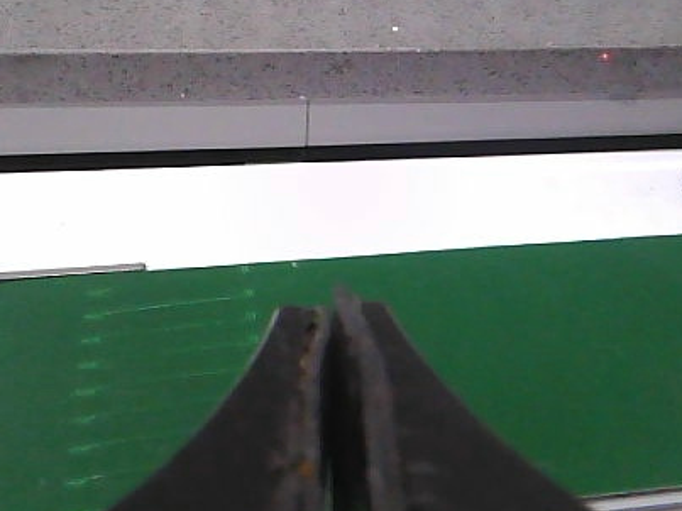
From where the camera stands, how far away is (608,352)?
1.296ft

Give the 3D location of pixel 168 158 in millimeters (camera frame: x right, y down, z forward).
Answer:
(-128, -72, 611)

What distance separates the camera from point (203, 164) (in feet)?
2.021

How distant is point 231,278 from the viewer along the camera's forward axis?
419mm

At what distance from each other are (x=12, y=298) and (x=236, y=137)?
24.6 centimetres

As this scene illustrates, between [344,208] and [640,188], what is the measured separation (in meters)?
0.222

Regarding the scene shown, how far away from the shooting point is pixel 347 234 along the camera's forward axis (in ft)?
1.833

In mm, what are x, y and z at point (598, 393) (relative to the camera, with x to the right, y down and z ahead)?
(113, 60, 377)

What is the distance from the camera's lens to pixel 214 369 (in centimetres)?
37.6

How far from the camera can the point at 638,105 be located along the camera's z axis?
2.090 ft

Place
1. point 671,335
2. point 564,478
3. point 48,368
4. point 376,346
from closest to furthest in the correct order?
1. point 376,346
2. point 564,478
3. point 48,368
4. point 671,335

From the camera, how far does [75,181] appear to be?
0.586 metres

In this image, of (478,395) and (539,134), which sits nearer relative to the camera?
(478,395)

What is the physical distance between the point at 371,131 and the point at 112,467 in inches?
13.84

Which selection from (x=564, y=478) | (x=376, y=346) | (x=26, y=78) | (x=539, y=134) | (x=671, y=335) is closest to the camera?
(x=376, y=346)

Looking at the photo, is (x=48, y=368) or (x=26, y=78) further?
(x=26, y=78)

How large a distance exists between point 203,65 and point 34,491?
31.5 centimetres

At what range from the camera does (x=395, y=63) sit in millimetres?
568

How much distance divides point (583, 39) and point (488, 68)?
0.073 m

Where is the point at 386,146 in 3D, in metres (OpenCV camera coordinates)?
(0.035, -0.083, 0.630)

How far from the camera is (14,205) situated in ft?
1.840

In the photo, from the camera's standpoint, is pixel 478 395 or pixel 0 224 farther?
pixel 0 224

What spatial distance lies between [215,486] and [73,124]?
55.0 centimetres
